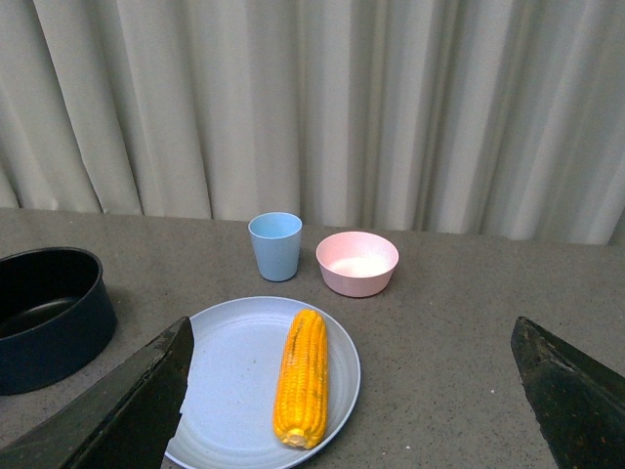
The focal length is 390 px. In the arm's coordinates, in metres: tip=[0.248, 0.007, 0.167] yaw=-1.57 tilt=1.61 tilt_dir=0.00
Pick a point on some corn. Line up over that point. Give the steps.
Corn: at (300, 407)
Going straight down, the gripper lands: below the picture
Offset right in the picture ~ -0.024 m
Offset up in the picture ~ 0.154 m
Picture right, in the arm's axes = (cos(yaw), sin(yaw)) = (cos(-1.57), sin(-1.57)) = (0.001, -1.000)
Picture up, in the arm's axes = (-sin(yaw), cos(yaw)) = (1.000, 0.001)
Move = offset right * picture right + offset up * picture up = -0.024 * (0.001, -1.000) + 0.154 * (1.000, 0.001) = (0.154, 0.024) m
New position = tip + move = (0.248, 0.007) + (0.154, 0.024) = (0.402, 0.031) m
Distance to move = sqrt(0.154**2 + 0.024**2) = 0.156 m
Lined up to begin with (within 0.02 m)? 0.156 >= 0.02, so no
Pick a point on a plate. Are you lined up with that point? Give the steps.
Plate: at (225, 430)
Going straight down, the gripper lands: below the picture
Offset right in the picture ~ -0.097 m
Offset up in the picture ~ 0.162 m
Picture right, in the arm's axes = (cos(yaw), sin(yaw)) = (cos(-1.57), sin(-1.57)) = (0.001, -1.000)
Picture up, in the arm's axes = (-sin(yaw), cos(yaw)) = (1.000, 0.001)
Move = offset right * picture right + offset up * picture up = -0.097 * (0.001, -1.000) + 0.162 * (1.000, 0.001) = (0.162, 0.097) m
New position = tip + move = (0.248, 0.007) + (0.162, 0.097) = (0.410, 0.104) m
Distance to move = sqrt(0.162**2 + 0.097**2) = 0.189 m
Lined up (within 0.02 m)? 0.189 >= 0.02, so no
